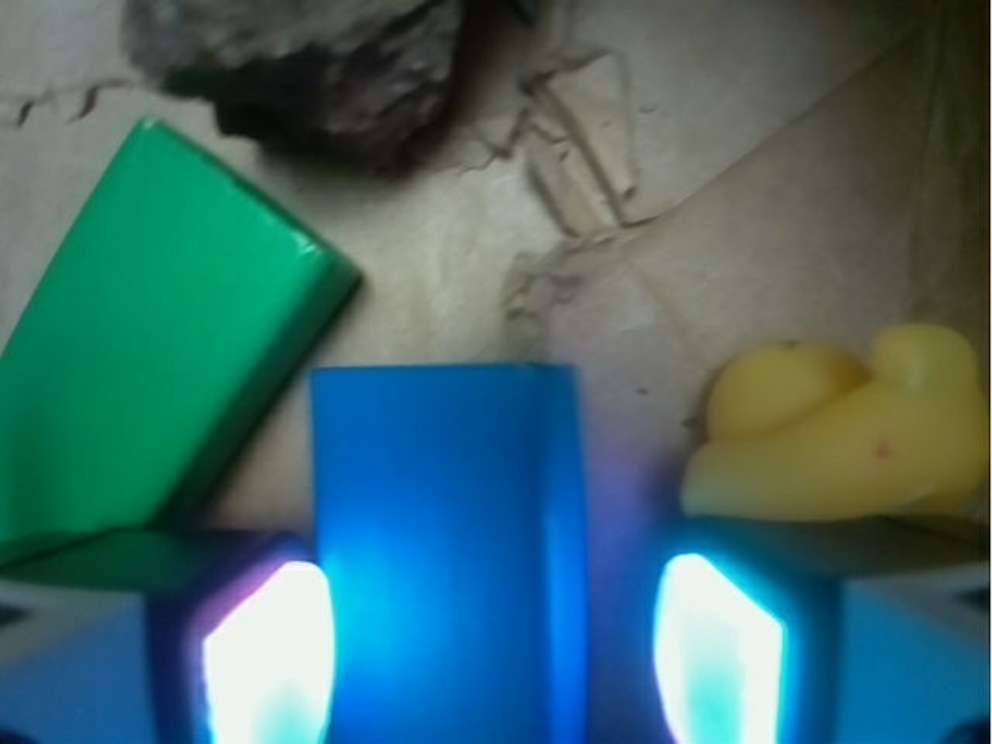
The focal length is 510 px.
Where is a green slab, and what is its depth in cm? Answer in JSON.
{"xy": [183, 295], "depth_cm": 6.0}
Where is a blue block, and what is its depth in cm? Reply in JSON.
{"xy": [450, 465], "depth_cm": 5.9}
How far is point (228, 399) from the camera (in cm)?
6.1
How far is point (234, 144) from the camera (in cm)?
6.9
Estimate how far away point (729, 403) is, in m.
0.06
